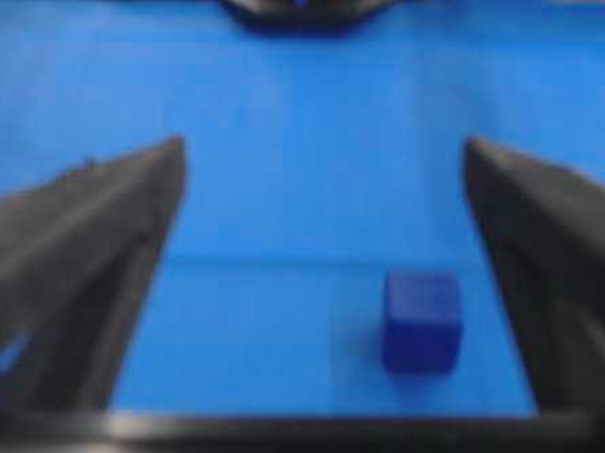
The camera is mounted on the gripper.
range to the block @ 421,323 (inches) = 17
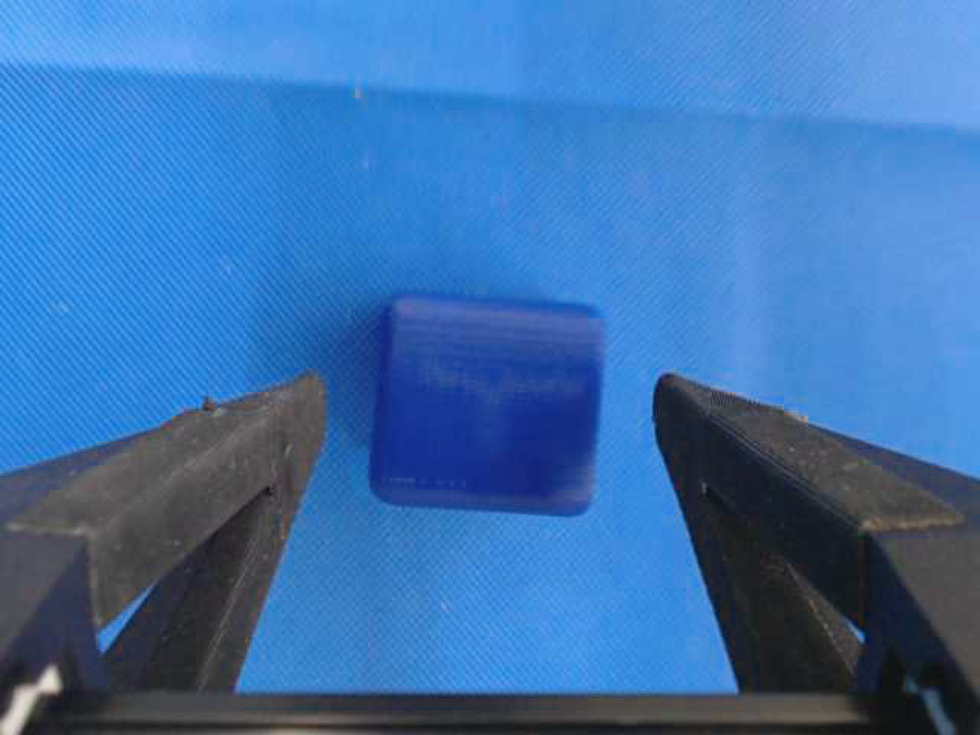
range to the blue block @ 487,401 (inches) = 7
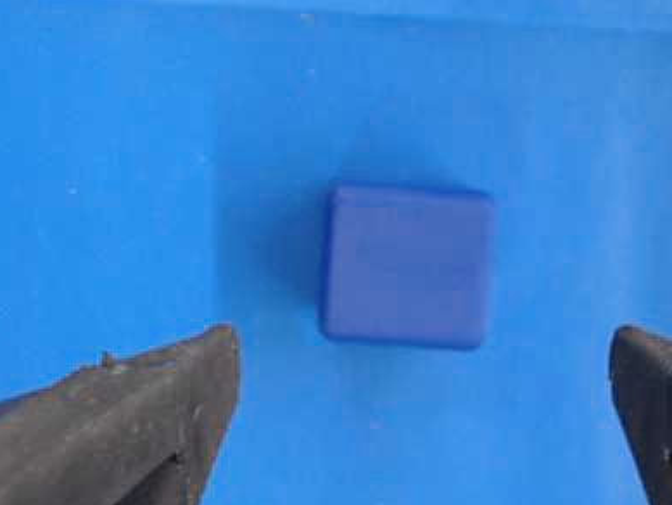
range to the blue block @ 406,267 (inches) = 10
